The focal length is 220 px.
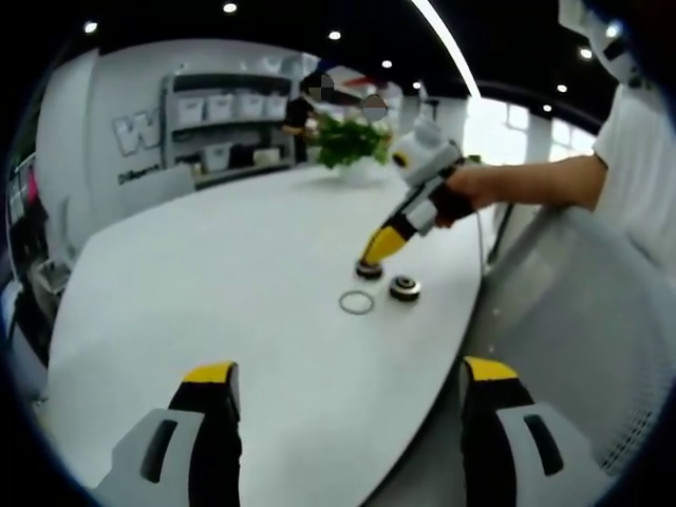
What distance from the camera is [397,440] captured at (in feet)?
0.439

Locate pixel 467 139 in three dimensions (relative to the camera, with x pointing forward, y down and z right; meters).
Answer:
(3.885, -2.628, 2.685)

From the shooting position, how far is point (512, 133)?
3.164 meters

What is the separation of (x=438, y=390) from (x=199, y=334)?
27.0cm

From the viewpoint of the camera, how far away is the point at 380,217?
1.889 ft

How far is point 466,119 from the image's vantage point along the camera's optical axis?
3.724 meters

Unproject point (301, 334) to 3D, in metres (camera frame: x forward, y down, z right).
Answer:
(0.236, 0.083, -0.048)

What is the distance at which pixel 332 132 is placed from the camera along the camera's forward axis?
0.811 meters

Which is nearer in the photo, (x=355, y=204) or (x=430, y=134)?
(x=430, y=134)

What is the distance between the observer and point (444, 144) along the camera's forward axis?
23.0 centimetres

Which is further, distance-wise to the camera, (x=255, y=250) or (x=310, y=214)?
(x=310, y=214)

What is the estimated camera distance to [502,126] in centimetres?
325.8

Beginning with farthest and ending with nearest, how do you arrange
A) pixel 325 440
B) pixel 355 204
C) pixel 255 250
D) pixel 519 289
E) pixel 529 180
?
pixel 355 204 > pixel 255 250 > pixel 519 289 > pixel 529 180 > pixel 325 440

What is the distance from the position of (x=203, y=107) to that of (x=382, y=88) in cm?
345.5

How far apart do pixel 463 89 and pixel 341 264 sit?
18.360 feet

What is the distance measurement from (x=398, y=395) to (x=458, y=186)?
0.246 m

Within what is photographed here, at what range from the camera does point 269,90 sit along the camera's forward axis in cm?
216.4
